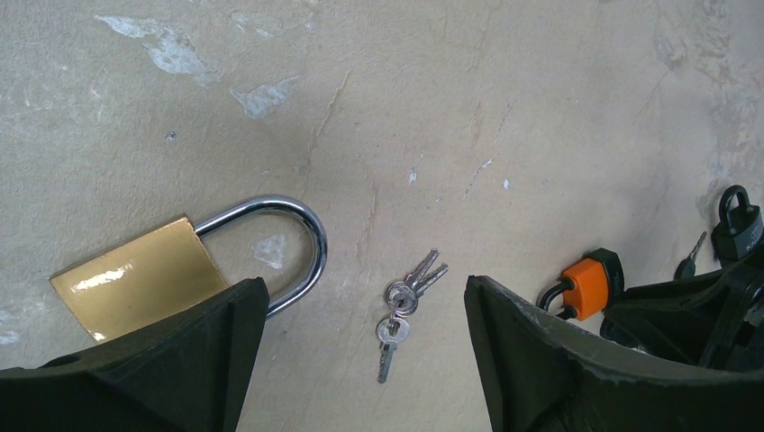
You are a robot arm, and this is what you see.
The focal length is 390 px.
**Question:** Moving the key located at <394, 328> only sideways to close the gap with the black padlock located at <736, 236>, does it go right or left?
a) left
b) right
**Answer:** b

**Question:** Should I advise someone starting from the key located at <394, 328> to search to the left in the image for the black padlock located at <736, 236>?
a) yes
b) no
**Answer:** b

**Question:** Adding atmospheric haze in post, where far objects fade toward gray, which of the key located at <394, 328> or the black padlock located at <736, 236> would fade more toward gray?
a) the key
b) the black padlock
**Answer:** b

